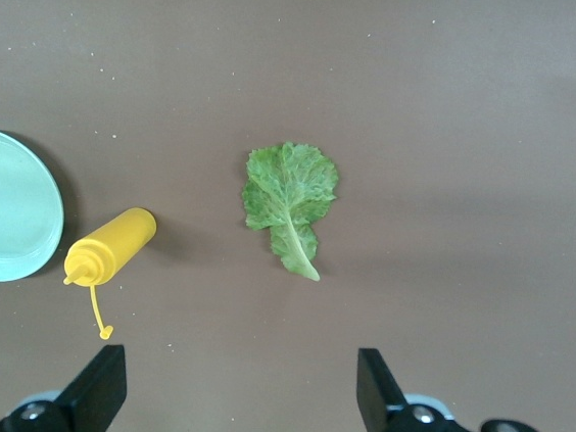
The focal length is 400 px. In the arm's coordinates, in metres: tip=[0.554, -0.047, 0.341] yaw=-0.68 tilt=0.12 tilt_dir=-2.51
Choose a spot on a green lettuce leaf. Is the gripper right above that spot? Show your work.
Green lettuce leaf: at (287, 195)
Going straight down, the gripper lands at: (267, 199)
Error right in the picture ~ 0.024 m
Error up in the picture ~ 0.005 m
Picture right, in the arm's axes = (cos(yaw), sin(yaw)) = (cos(-0.68), sin(-0.68)) = (0.778, -0.629)
Picture up, in the arm's axes = (-sin(yaw), cos(yaw)) = (0.629, 0.778)
Move = error right * picture right + error up * picture up = 0.024 * (0.778, -0.629) + 0.005 * (0.629, 0.778) = (0.022, -0.011) m
New position = tip + move = (0.554, -0.047) + (0.022, -0.011) = (0.576, -0.058) m
Length of the move = sqrt(0.022**2 + (-0.011)**2) = 0.025 m
Lined up (within 0.02 m)? 0.025 >= 0.02, so no
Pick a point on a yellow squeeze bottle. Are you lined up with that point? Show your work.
Yellow squeeze bottle: at (101, 252)
Going straight down, the gripper lands at: (267, 199)
Error right in the picture ~ -0.153 m
Error up in the picture ~ -0.024 m
Picture right, in the arm's axes = (cos(yaw), sin(yaw)) = (cos(-0.68), sin(-0.68)) = (0.778, -0.629)
Picture up, in the arm's axes = (-sin(yaw), cos(yaw)) = (0.629, 0.778)
Move = error right * picture right + error up * picture up = -0.153 * (0.778, -0.629) + (-0.024) * (0.629, 0.778) = (-0.134, 0.078) m
New position = tip + move = (0.554, -0.047) + (-0.134, 0.078) = (0.420, 0.031) m
Length of the move = sqrt((-0.134)**2 + 0.078**2) = 0.155 m
Lined up (within 0.02 m)? 0.155 >= 0.02, so no
